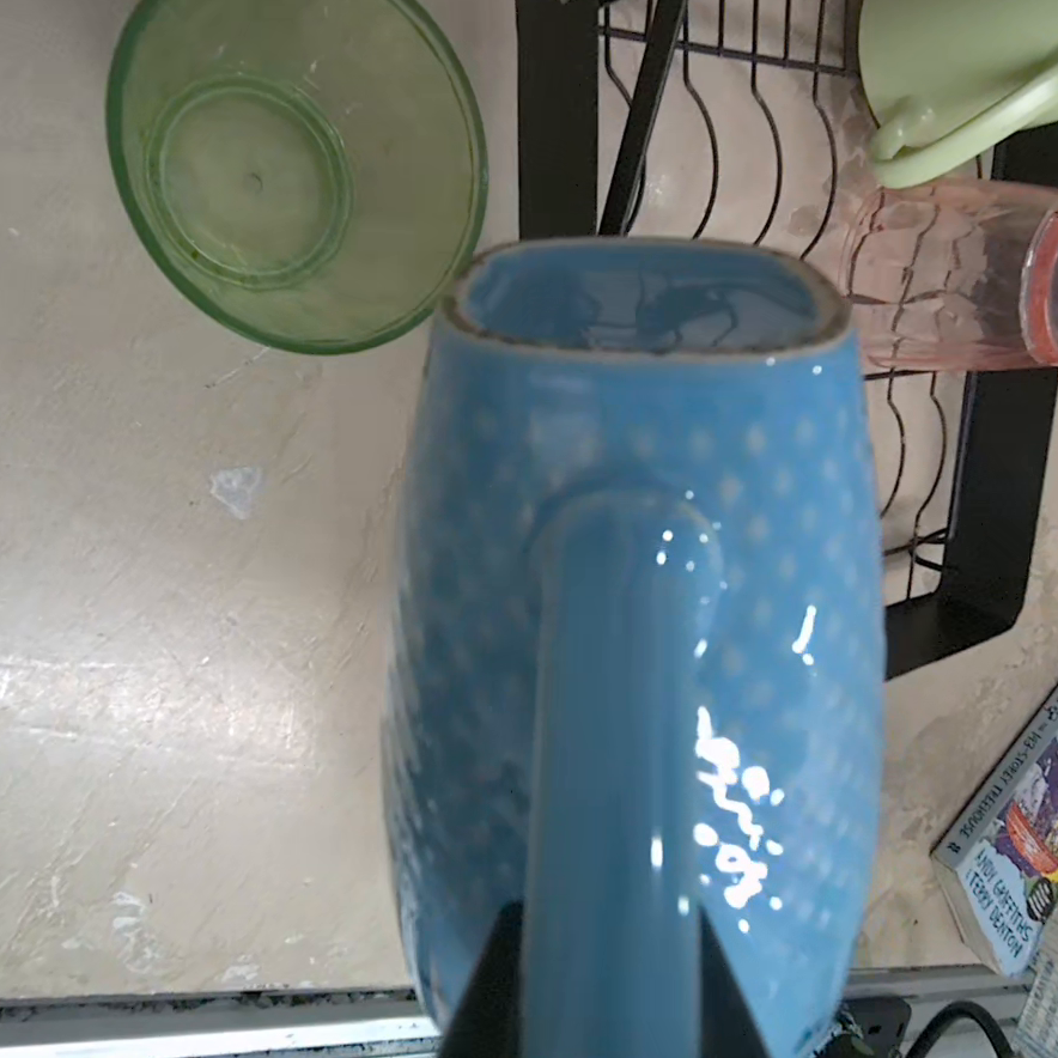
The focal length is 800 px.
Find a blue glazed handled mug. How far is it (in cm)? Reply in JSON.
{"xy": [633, 736], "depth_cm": 6.5}
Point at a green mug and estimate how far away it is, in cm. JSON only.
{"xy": [1032, 8], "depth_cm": 29.7}
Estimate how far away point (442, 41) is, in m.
0.190
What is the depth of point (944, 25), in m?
0.318
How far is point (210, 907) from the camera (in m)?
0.297
